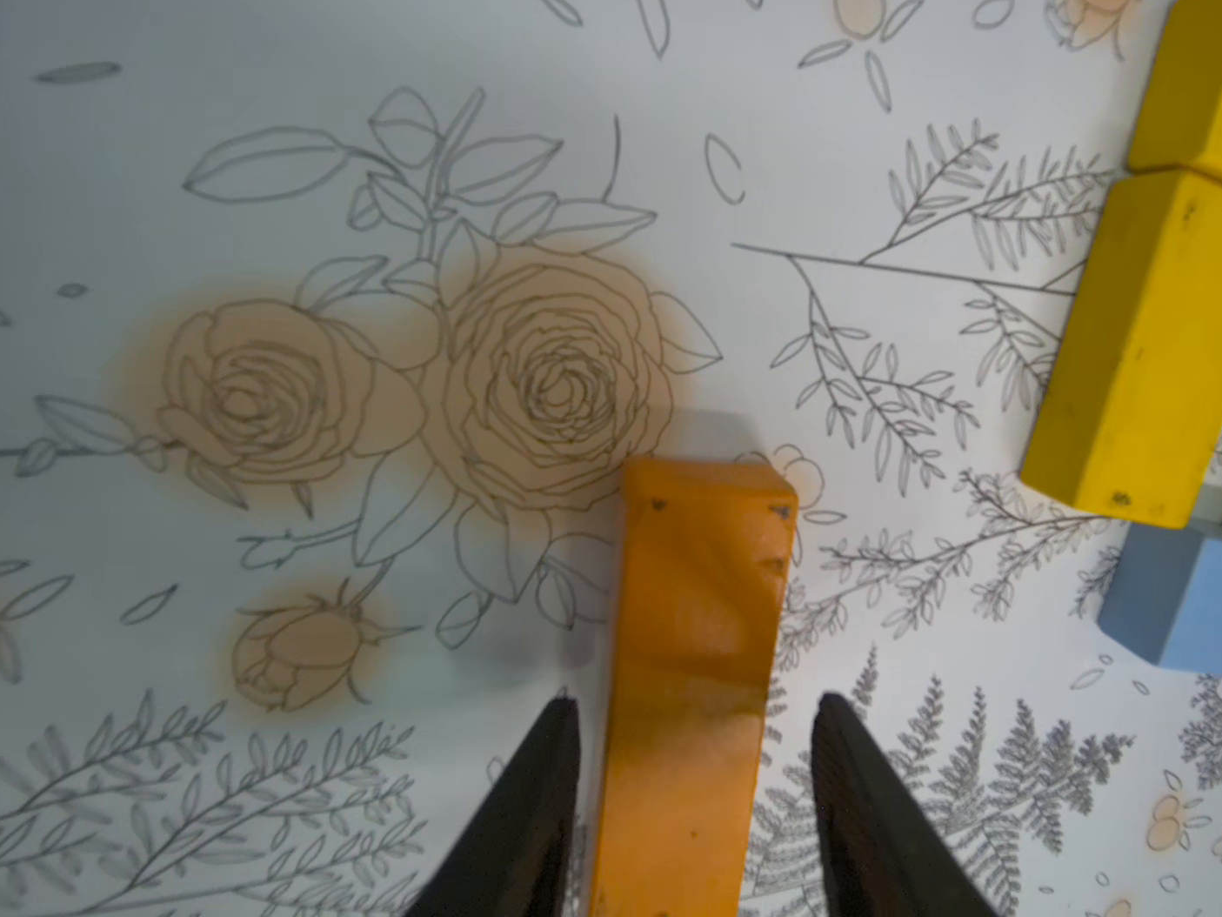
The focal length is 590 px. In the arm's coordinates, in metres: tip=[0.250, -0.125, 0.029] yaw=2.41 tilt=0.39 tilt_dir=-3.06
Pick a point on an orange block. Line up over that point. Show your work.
Orange block: at (697, 578)
Where the gripper would land: (685, 720)
Offset right in the picture: about 0.002 m
Offset up in the picture: about 0.023 m
Picture right, in the arm's axes = (cos(yaw), sin(yaw)) = (cos(2.41), sin(2.41)) = (-0.744, 0.668)
Picture up, in the arm's axes = (-sin(yaw), cos(yaw)) = (-0.668, -0.744)
Move = offset right * picture right + offset up * picture up = 0.002 * (-0.744, 0.668) + 0.023 * (-0.668, -0.744) = (-0.017, -0.016) m
Goal = tip + move = (0.250, -0.125) + (-0.017, -0.016) = (0.233, -0.141) m
Distance to move = sqrt((-0.017)^2 + (-0.016)^2) = 0.023 m
Already lined up (within 0.02 m)? 0.023 >= 0.02, so no
